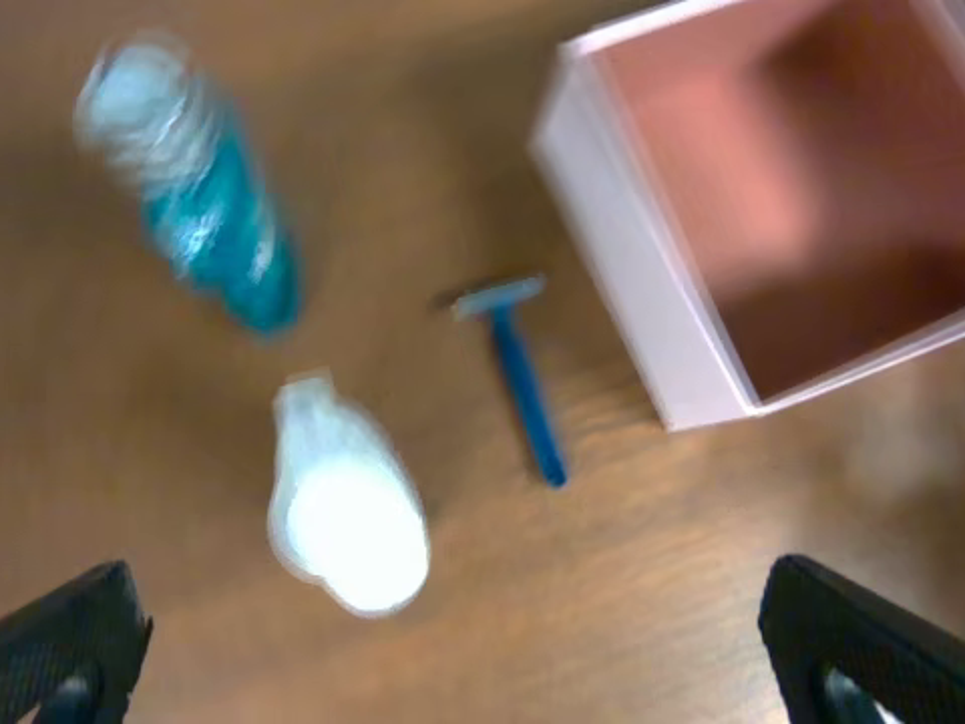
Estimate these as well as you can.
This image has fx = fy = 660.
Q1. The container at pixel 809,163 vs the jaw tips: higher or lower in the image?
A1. Higher.

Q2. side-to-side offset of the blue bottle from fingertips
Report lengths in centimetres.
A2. Left 9.3 centimetres.

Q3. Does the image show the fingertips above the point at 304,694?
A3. Yes.

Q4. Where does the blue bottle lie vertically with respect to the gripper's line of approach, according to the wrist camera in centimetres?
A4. Up 5.1 centimetres.

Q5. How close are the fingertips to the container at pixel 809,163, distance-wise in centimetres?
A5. Around 40.8 centimetres.

